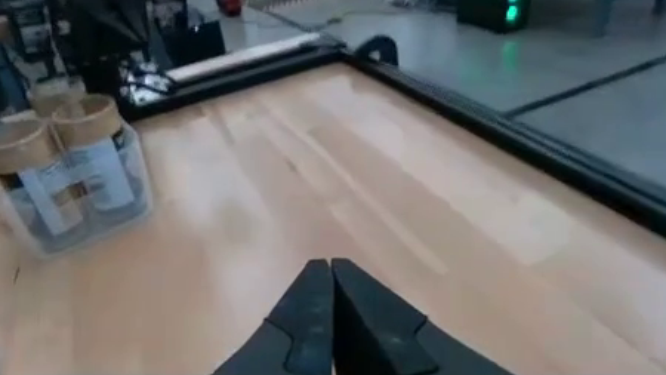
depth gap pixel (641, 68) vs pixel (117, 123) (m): 2.138
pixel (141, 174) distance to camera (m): 0.466
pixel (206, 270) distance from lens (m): 0.395
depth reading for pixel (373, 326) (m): 0.074
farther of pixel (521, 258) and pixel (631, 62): pixel (631, 62)
